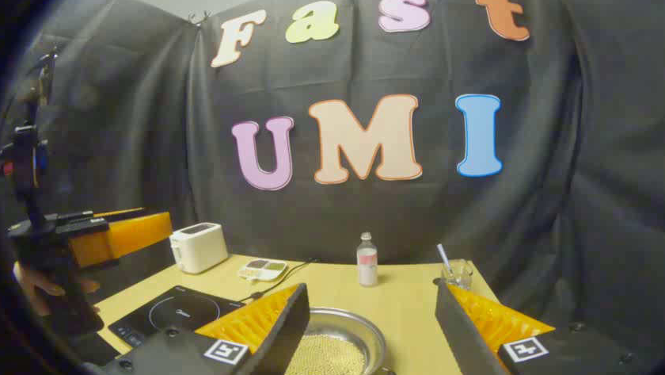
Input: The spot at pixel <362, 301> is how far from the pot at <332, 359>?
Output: 25.4 centimeters
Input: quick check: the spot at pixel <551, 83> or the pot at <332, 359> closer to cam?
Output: the pot at <332, 359>
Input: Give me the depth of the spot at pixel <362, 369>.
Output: 36.5 centimeters
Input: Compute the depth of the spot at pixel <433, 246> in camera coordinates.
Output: 84.7 centimeters
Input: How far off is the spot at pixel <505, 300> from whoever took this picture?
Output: 80.2 centimeters
